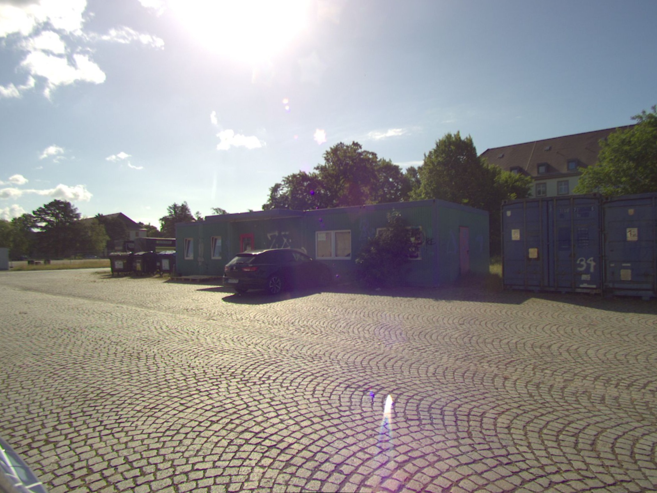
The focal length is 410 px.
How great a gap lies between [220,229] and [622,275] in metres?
16.8

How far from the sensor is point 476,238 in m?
17.3

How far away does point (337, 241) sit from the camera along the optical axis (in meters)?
16.8

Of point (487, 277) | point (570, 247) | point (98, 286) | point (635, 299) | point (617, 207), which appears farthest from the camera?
point (98, 286)

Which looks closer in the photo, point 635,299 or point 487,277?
point 635,299

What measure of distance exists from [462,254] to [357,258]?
13.3 ft

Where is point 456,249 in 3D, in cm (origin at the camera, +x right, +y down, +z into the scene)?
(477, 11, 1532)

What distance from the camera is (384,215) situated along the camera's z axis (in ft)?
49.7

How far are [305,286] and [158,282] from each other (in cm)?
860

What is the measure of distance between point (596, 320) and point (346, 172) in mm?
39170

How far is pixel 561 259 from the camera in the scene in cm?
1135

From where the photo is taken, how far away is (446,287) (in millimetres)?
13301

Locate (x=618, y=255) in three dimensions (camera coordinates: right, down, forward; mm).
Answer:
(7367, 227, 10478)

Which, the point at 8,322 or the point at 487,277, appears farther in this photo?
the point at 487,277

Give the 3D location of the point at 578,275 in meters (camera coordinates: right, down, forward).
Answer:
(6.71, 0.74, 11.05)

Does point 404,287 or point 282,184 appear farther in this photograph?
point 282,184

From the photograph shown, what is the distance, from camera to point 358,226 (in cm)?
1587

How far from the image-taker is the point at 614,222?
1055 cm

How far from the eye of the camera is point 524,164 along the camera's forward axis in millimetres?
67661

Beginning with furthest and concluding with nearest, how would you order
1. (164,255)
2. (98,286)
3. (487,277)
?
(164,255)
(98,286)
(487,277)

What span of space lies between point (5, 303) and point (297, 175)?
3432 cm

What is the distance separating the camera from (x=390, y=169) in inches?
2913

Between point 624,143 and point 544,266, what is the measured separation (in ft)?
68.5
